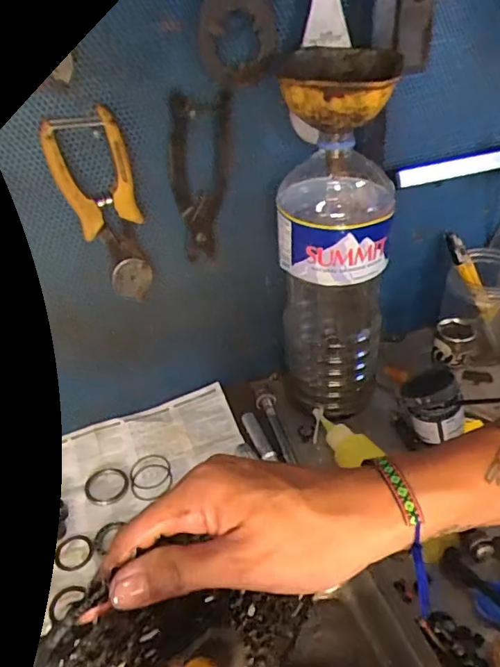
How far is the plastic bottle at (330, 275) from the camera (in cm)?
52.5
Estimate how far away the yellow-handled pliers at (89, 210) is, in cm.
45.2
